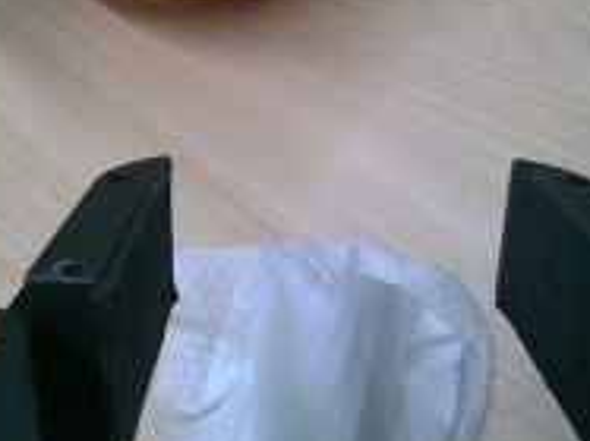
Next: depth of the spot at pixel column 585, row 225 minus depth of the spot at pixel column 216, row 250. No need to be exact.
Roughly -4 in
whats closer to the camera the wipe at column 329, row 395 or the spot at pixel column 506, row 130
The wipe at column 329, row 395
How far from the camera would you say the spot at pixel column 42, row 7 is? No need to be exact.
Roughly 11 in
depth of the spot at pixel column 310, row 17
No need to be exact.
Roughly 10 in
